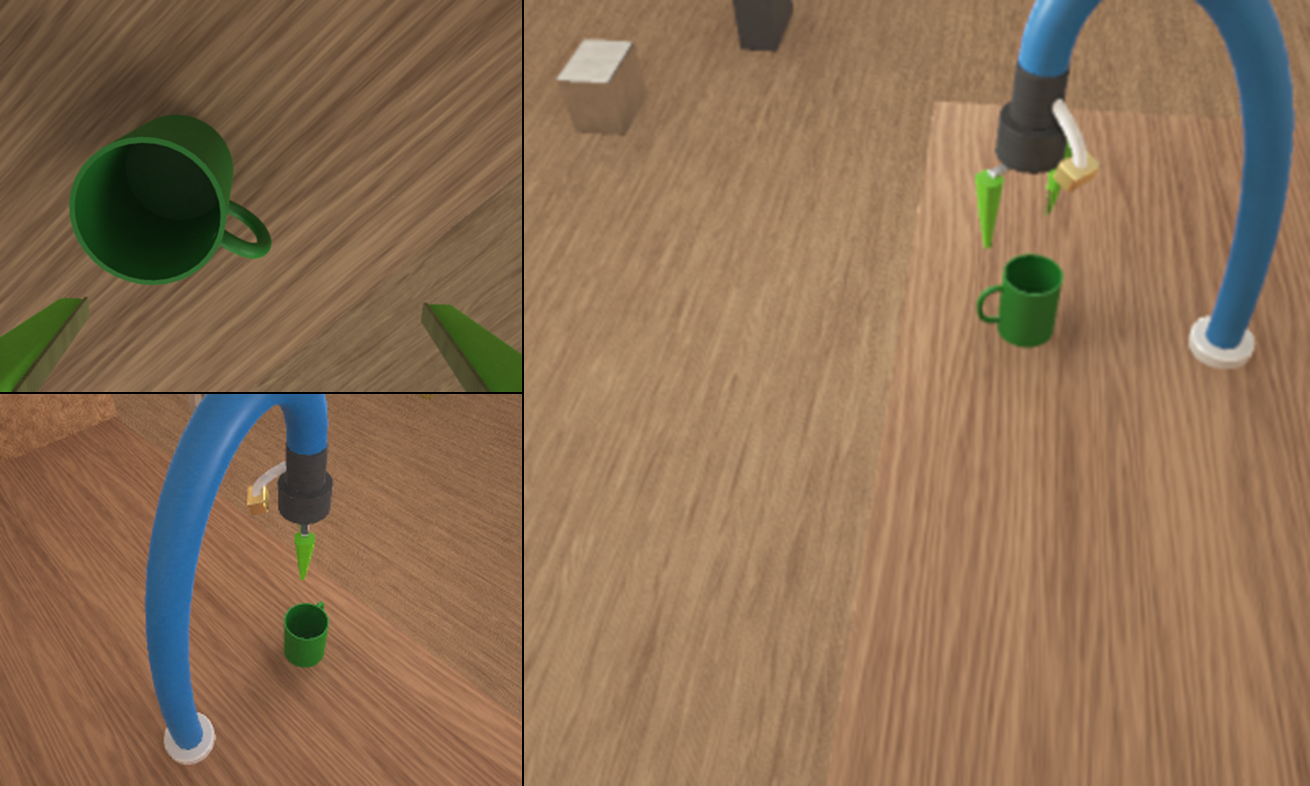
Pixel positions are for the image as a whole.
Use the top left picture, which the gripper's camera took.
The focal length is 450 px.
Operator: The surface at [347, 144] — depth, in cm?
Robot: Somewhere near 34.3 cm.
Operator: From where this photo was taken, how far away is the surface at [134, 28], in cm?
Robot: 31.5 cm from the camera.
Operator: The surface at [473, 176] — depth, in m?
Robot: 0.352 m from the camera.
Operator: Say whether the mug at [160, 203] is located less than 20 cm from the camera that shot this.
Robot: no
